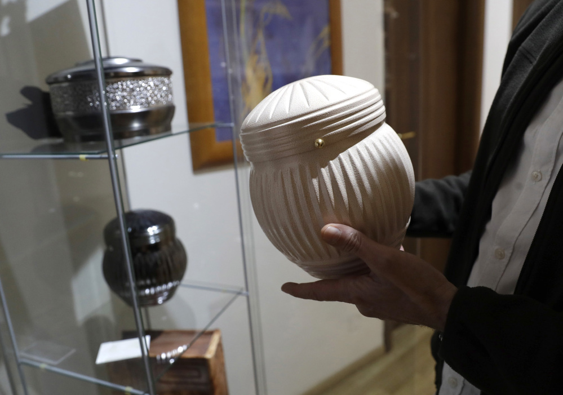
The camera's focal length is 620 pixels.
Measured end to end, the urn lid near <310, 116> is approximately 20.7 centimetres.
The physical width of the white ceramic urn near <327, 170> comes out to 22.8 centimetres.
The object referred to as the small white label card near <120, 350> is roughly 11.2 centimetres long.
